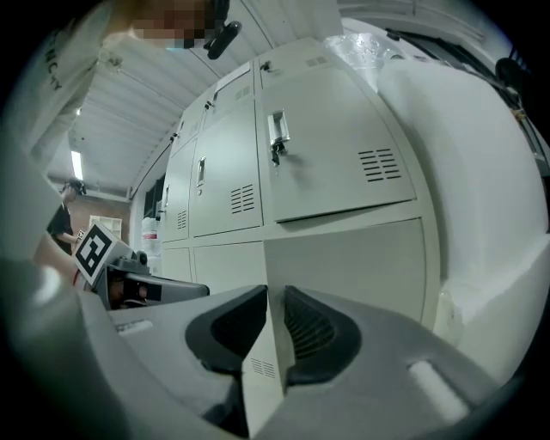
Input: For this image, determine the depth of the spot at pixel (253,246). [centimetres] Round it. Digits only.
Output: 28
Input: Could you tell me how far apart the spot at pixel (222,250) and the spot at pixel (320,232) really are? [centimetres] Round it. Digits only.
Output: 24
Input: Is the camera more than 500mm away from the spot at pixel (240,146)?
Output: Nope
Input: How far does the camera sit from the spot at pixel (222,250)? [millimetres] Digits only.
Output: 317
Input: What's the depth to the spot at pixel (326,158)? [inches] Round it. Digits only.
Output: 9
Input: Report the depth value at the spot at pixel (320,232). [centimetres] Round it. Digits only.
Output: 22
